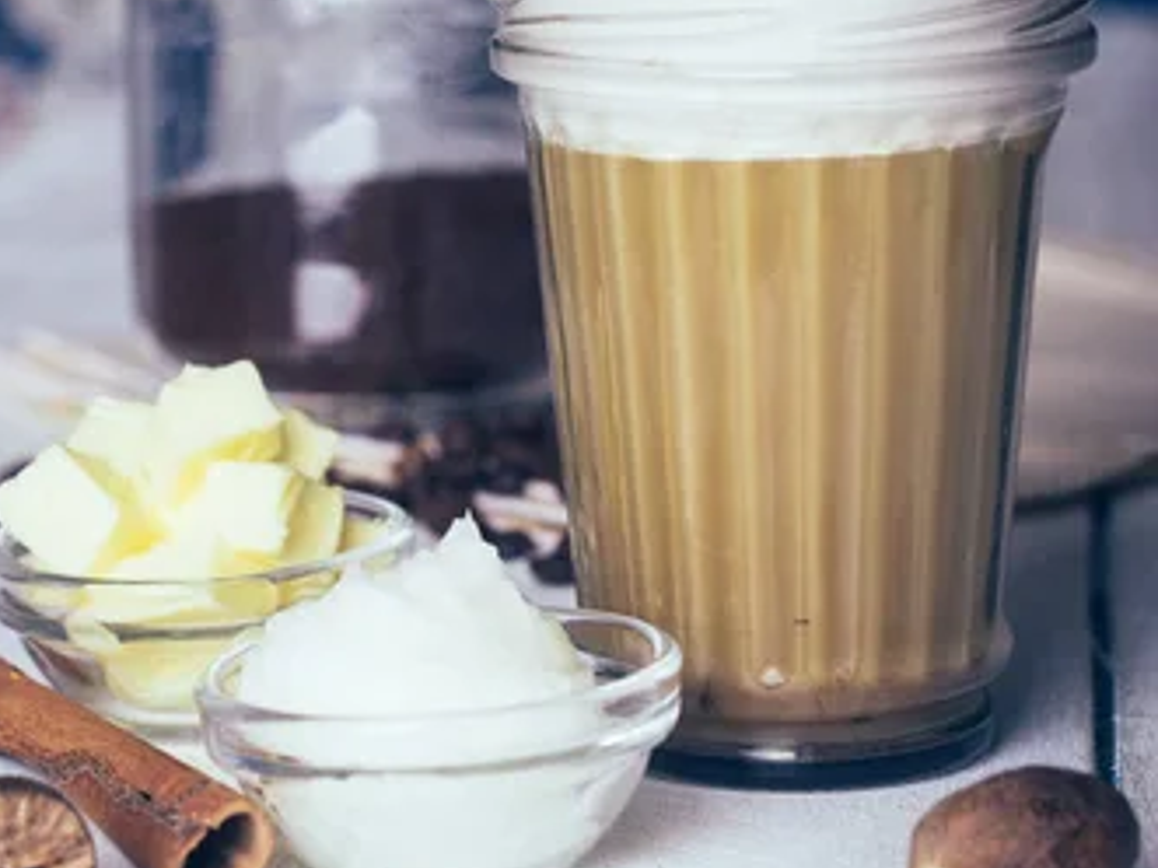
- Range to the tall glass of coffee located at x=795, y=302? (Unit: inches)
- 23.5 inches
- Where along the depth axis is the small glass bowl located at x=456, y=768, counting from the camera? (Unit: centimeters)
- 55.1 centimeters
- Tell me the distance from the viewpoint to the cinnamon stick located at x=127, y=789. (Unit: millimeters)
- 582 millimeters
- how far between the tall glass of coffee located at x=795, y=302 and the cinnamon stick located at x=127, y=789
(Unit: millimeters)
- 106 millimeters
